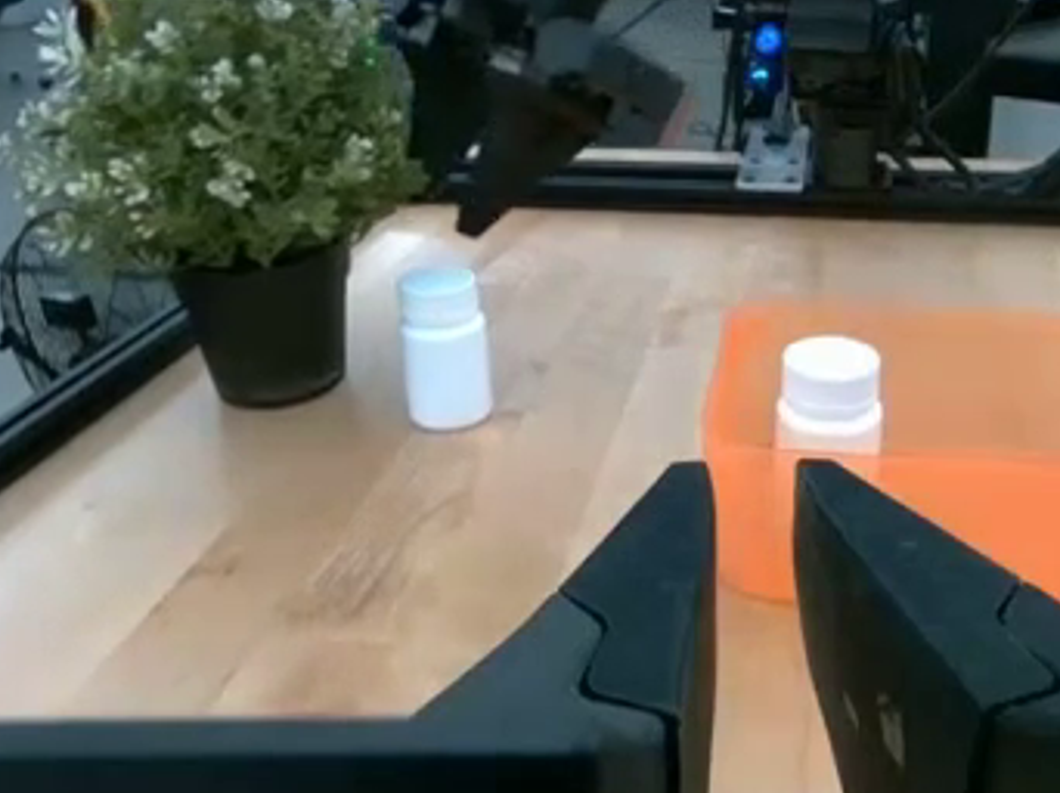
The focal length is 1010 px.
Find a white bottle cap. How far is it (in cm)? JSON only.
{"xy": [441, 289], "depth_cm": 44.3}
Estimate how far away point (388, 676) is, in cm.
32.1
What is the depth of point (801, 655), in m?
0.332
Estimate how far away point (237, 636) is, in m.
0.339
